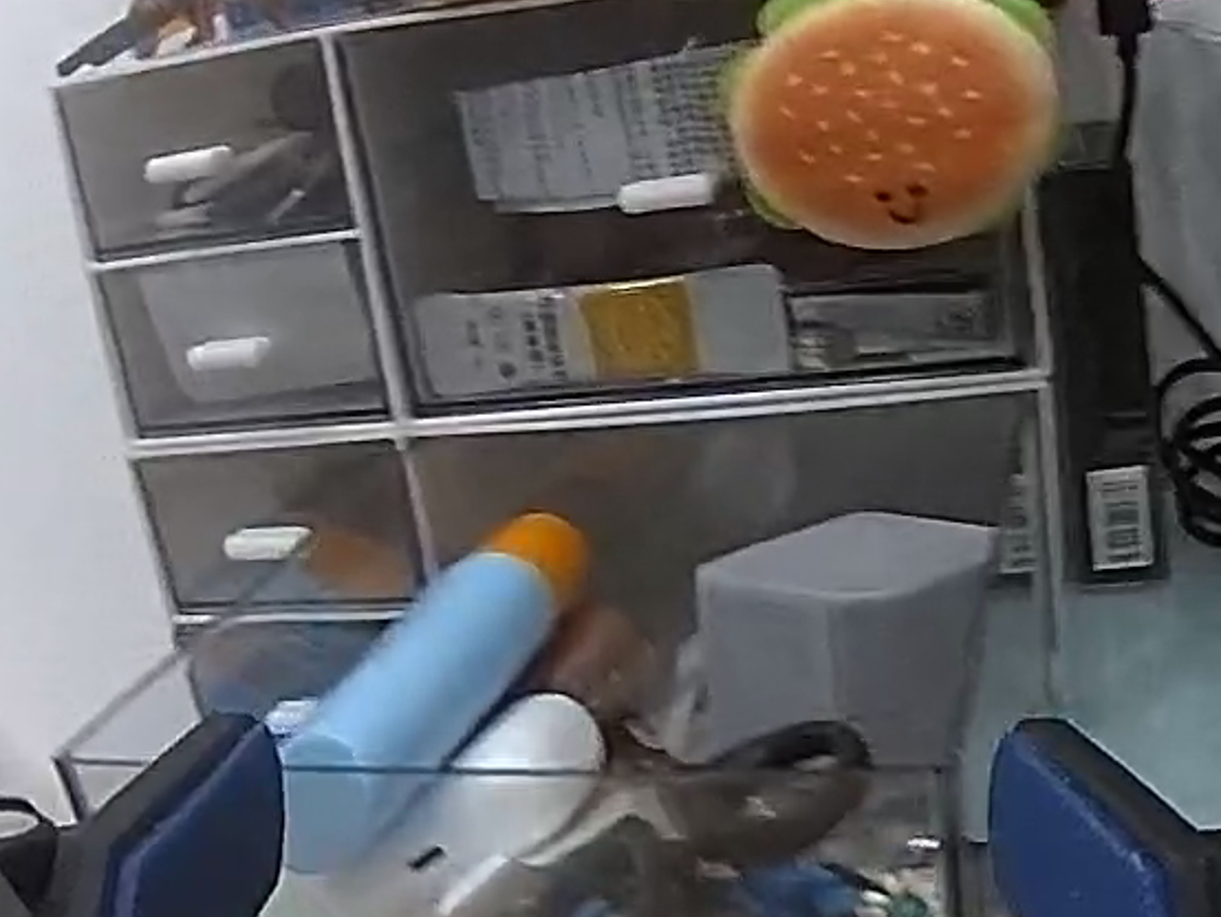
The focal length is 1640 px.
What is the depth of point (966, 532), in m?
0.33
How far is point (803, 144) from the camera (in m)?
0.31
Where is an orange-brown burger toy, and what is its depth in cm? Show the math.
Position in the image: (904, 117)
Edges: (727, 124), (1057, 82)
Size in the image = √((1057 - 727)² + (124 - 82)²) = 333 px
Actual size ≈ 6.4 cm
Depth = focal length · actual size / size in the image = 1640 · 6.4 / 333 = 31.5 cm
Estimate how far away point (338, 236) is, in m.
0.37
